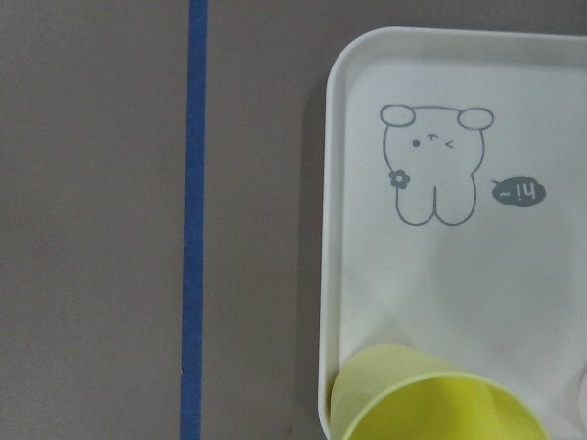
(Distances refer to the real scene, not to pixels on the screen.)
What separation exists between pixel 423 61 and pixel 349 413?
17.5 cm

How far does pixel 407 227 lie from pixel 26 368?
0.205m

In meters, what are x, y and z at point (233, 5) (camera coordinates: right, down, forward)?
(-0.031, -0.111, 0.236)

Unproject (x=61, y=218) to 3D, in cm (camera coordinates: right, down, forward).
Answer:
(-11.7, -0.1, 23.0)

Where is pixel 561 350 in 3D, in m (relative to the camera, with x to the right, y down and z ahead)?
(0.140, 0.068, 0.236)

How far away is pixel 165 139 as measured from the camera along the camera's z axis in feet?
0.764

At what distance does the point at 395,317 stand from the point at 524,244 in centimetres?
7.8

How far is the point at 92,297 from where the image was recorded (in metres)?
0.229

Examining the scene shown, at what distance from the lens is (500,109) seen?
0.238 m

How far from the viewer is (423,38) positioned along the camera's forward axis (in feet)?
0.764

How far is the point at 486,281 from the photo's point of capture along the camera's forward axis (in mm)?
236

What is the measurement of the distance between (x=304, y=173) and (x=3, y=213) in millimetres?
153

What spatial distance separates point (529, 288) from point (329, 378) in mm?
115

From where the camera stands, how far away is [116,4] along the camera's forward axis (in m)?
0.234

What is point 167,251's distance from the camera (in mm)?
231

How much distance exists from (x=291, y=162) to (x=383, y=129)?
5.0 cm

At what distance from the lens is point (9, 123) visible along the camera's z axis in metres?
0.230

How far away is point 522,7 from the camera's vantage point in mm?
243
